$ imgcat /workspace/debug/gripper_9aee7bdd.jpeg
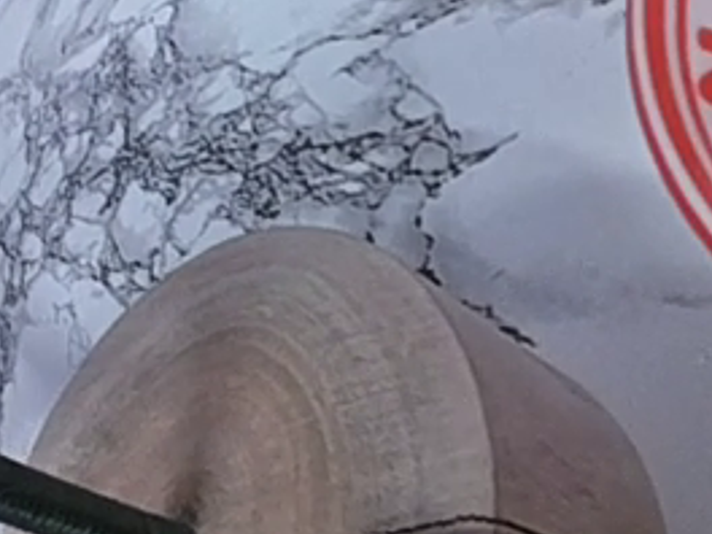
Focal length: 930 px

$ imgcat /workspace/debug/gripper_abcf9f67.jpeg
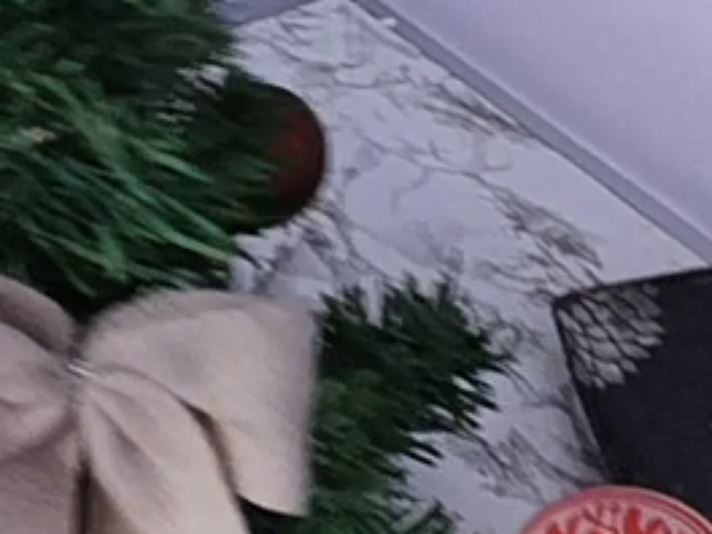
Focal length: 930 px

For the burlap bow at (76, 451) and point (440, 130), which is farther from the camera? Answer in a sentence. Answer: I think point (440, 130).
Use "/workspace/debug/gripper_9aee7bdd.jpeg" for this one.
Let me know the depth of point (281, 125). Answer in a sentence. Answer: It's about 0.256 meters away.
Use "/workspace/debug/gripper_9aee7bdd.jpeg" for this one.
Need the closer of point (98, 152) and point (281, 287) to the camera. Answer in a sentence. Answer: Point (281, 287) is the nearer one.
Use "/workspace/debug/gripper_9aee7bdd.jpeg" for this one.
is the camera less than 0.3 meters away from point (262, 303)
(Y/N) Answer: Y
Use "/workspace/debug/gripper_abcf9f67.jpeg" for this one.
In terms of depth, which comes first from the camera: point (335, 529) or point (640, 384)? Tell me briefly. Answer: Point (335, 529), I think.
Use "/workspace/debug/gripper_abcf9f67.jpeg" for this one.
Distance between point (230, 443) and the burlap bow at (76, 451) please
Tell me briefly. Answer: About 0.032 meters apart.
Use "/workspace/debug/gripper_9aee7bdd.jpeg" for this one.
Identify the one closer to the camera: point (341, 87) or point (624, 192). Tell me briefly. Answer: Point (624, 192), by the look of it.
